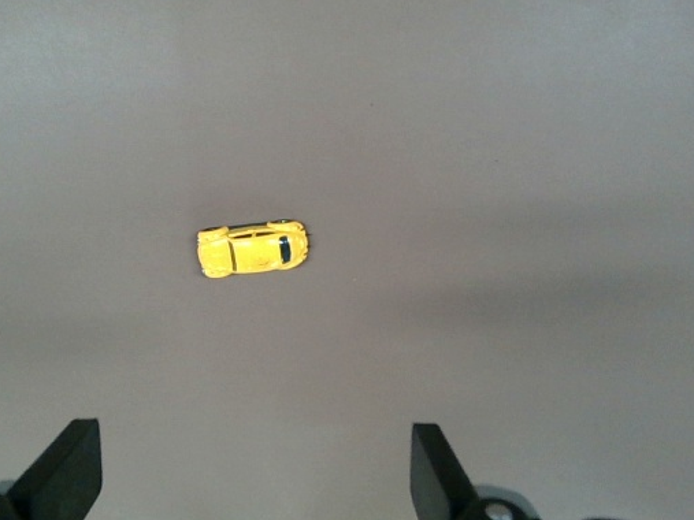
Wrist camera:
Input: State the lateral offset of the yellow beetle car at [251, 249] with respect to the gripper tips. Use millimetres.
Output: left 27 mm
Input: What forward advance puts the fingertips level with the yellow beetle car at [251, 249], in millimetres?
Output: 335 mm
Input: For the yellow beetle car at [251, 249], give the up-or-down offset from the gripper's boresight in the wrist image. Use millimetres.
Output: up 14 mm
